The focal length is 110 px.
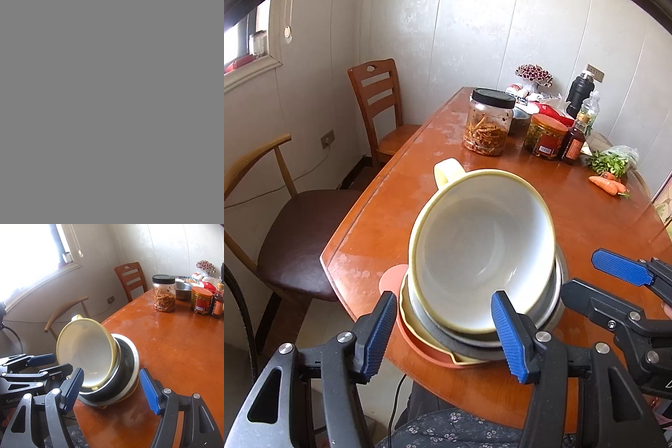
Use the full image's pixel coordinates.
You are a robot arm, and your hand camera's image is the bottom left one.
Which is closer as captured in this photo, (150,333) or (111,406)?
(111,406)

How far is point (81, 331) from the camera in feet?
0.620

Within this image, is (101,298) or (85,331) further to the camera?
(101,298)

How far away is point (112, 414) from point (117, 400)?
7.4 centimetres

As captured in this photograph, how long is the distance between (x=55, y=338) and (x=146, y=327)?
0.721 meters

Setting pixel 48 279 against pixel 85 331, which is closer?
pixel 85 331

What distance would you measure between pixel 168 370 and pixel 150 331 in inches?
5.72

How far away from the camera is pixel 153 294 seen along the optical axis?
0.526 meters

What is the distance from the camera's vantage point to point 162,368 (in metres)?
0.224

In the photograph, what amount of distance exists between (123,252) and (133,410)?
1.545 metres

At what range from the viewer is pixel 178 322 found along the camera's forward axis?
321 mm

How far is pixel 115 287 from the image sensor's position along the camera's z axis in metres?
1.301

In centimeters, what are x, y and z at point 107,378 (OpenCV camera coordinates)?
(-0.6, 6.2, 14.6)

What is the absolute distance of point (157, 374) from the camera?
216 millimetres

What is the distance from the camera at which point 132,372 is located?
0.157 m

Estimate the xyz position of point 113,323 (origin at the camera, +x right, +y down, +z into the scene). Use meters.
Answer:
(0.006, -0.046, 0.405)

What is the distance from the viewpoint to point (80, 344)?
198 millimetres
